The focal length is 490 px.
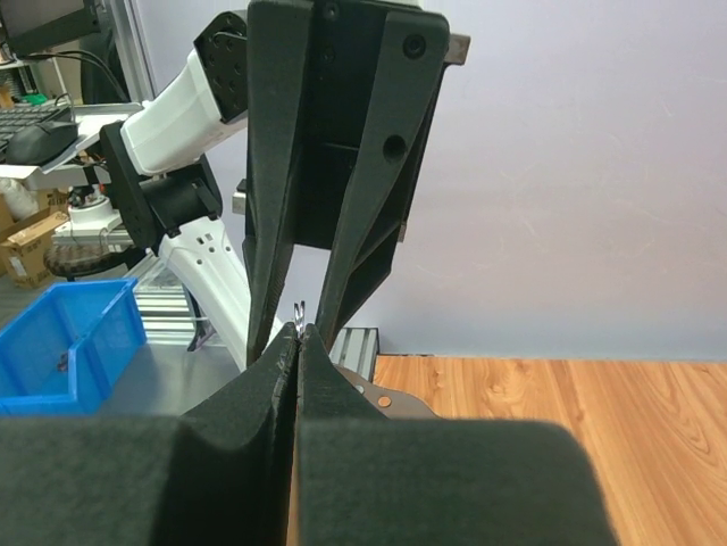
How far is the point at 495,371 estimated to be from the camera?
70.4cm

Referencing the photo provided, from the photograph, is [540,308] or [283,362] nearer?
[283,362]

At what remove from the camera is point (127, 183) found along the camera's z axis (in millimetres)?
440

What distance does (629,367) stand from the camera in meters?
0.690

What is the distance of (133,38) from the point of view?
62.6 cm

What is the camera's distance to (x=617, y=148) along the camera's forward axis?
0.641m

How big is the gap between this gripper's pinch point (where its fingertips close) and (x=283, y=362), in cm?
4.0

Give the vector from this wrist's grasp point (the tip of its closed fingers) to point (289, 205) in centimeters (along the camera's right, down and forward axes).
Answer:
(-0.6, -4.2, 2.0)

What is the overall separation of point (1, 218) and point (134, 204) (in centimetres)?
349.0

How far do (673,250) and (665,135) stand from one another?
0.519 ft

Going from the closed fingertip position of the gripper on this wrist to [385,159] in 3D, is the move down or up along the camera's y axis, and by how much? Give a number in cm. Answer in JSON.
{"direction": "up", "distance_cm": 5.6}

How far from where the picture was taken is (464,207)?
70.0cm

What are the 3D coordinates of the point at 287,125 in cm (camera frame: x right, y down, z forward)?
(-2.6, -4.9, 16.2)

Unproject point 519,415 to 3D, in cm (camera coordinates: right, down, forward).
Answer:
(19.2, 17.7, 62.5)

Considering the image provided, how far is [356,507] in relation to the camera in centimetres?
3.0

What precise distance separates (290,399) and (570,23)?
63.4cm

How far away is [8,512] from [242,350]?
0.454 m

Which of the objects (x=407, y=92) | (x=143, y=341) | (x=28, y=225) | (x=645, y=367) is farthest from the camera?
(x=28, y=225)

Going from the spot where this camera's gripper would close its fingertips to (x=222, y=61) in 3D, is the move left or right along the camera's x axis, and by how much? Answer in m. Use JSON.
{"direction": "left", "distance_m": 0.069}

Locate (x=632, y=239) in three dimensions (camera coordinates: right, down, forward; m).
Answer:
(0.360, -0.045, 0.691)

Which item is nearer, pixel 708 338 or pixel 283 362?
pixel 283 362

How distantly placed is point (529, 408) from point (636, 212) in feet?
0.967

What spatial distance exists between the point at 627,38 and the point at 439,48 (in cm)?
54.6

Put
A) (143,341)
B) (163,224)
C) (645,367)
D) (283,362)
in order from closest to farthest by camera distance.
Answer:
(283,362) < (163,224) < (645,367) < (143,341)

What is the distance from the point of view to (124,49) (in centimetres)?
63.1

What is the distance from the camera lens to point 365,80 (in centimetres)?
17.1

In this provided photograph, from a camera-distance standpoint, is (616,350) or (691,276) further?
(616,350)
